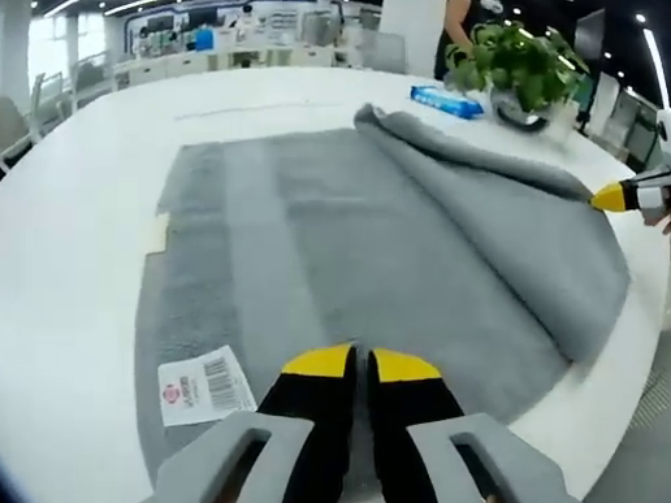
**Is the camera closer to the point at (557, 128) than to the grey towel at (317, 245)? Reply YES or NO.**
NO

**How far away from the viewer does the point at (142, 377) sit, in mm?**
99

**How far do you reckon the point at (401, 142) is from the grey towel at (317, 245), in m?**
0.172

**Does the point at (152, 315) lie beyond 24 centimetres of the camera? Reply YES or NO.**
NO

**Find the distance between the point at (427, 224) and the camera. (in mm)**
203

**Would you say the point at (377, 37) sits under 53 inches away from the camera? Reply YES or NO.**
NO

